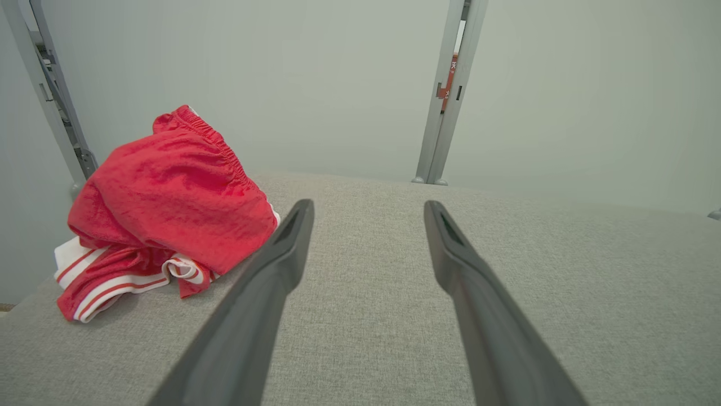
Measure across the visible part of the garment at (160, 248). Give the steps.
Real size: about 13.0 cm
Endpoints: (98, 167), (194, 293)
Size in the image = sqrt((194 - 98)^2 + (293 - 167)^2) = 158 px
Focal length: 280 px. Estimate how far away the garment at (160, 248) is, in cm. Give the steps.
Depth = focal length * real size / size in the image = 280 * 13.0 / 158 = 23.0 cm
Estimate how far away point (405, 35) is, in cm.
62.8
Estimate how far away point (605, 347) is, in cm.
23.0
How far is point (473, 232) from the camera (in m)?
0.354
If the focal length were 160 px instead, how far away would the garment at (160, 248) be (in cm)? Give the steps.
Depth = focal length * real size / size in the image = 160 * 13.0 / 158 = 13.2 cm
